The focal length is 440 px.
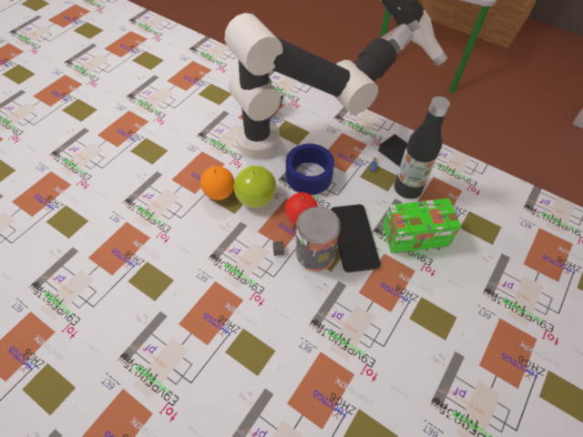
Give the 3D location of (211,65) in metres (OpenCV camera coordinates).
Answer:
(-0.206, -0.397, 1.135)

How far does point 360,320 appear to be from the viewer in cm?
76.0

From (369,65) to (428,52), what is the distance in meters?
0.199

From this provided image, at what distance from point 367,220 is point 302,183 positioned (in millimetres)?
148

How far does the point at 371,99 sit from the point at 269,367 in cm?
54.5

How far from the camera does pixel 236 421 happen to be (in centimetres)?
66.9

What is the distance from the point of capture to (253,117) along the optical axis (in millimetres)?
857

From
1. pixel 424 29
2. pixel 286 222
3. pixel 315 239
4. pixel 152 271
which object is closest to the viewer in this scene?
pixel 315 239

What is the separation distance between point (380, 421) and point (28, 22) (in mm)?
1346

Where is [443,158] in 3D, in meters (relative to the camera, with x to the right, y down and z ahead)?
(0.334, -0.131, 0.966)

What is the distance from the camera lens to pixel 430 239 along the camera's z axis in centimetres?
80.9

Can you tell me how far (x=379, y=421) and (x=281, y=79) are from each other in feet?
2.647

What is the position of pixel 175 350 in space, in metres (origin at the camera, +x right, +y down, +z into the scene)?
(-0.192, 0.220, 0.727)

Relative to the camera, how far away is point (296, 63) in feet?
2.598

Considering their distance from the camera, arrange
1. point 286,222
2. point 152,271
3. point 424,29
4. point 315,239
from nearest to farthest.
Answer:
point 315,239 → point 152,271 → point 286,222 → point 424,29

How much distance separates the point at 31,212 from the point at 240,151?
437 millimetres

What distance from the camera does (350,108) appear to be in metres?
0.864

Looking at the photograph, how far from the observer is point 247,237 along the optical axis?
2.789 ft

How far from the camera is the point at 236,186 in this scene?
846 mm

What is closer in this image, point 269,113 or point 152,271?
point 152,271

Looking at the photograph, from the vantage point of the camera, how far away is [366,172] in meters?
0.942

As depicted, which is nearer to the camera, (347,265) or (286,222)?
(347,265)

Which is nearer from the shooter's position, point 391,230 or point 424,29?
point 391,230
